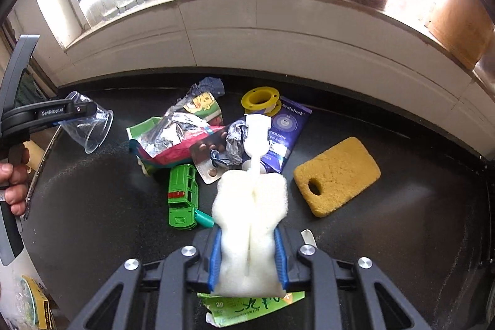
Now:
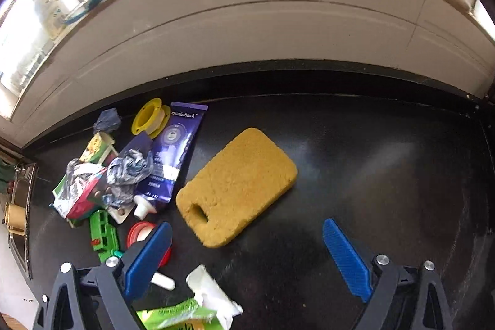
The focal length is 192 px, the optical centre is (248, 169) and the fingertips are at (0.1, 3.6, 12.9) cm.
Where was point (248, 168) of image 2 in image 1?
[355, 163]
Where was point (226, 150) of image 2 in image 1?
[338, 146]
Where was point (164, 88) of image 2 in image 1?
[276, 82]
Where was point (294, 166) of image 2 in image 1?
[379, 171]
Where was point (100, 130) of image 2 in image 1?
[207, 92]
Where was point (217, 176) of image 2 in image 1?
[334, 161]
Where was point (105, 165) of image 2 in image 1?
[212, 124]
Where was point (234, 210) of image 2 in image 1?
[344, 188]
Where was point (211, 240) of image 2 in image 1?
[324, 208]
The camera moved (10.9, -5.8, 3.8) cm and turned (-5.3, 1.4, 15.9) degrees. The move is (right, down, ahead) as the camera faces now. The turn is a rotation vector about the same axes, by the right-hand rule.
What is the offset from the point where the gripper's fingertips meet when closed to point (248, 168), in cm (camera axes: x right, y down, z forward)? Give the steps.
Same point in image 1: (355, 163)
Lens distortion: too large to triangulate
Depth ~ 16.0 cm
Right of the camera = (x - centre x) * depth / focal length = (248 - 248) * 16.0 / 192 = 0.0 cm
Down from the camera = (y - centre y) * depth / focal length = (168 - 169) * 16.0 / 192 = -0.1 cm
From the fingertips = (right, down, depth) - fingertips = (0.0, -0.1, 16.0) - (0.1, 3.6, 12.9) = (-0.1, -3.7, 3.1) cm
Would the fingertips close on that exact spot? no
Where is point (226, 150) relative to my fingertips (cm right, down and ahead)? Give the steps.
Same point in image 1: (338, 146)
Lens distortion: too large to triangulate
Depth ~ 17.0 cm
Right of the camera = (x - centre x) * depth / focal length = (226 - 248) * 17.0 / 192 = -1.9 cm
Down from the camera = (y - centre y) * depth / focal length = (150 - 169) * 17.0 / 192 = -1.7 cm
From the fingertips = (right, down, depth) - fingertips = (-1.9, -1.7, 17.0) - (0.1, 3.6, 12.9) = (-2.0, -5.3, 4.1) cm
Would the fingertips close on that exact spot? no
